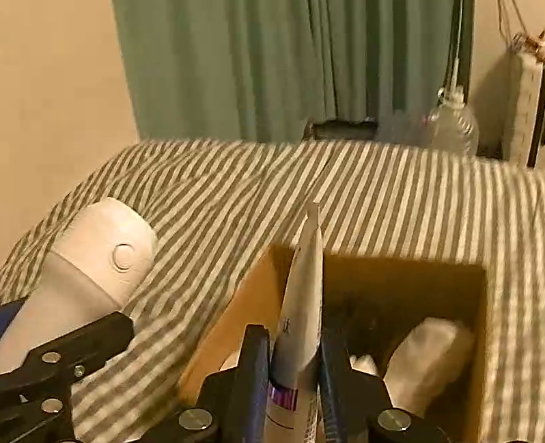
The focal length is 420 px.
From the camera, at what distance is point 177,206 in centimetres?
64.0

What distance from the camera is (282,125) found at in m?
1.987

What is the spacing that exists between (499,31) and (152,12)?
1.735 m

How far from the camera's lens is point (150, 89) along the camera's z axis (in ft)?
3.747

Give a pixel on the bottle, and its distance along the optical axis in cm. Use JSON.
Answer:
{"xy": [89, 275], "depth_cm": 13.0}

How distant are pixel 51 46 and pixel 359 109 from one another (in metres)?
1.865

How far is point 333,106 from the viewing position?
2.335 metres

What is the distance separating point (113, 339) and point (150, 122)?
3.725 feet

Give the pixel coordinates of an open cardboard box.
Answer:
(470, 386)

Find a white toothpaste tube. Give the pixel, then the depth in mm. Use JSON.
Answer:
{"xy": [297, 371], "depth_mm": 110}

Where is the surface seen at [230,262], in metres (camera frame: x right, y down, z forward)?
(-0.052, 0.050, 0.523)

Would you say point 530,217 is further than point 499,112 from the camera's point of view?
No

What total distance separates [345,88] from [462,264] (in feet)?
6.798

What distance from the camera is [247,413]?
0.089 m

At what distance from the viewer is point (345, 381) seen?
0.096m

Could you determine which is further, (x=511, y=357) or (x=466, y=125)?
(x=466, y=125)

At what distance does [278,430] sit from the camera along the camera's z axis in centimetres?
11.2

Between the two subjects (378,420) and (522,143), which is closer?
(378,420)

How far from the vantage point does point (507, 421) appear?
0.314 metres

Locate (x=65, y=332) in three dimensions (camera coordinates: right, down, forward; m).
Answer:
(-0.068, 0.036, 0.123)
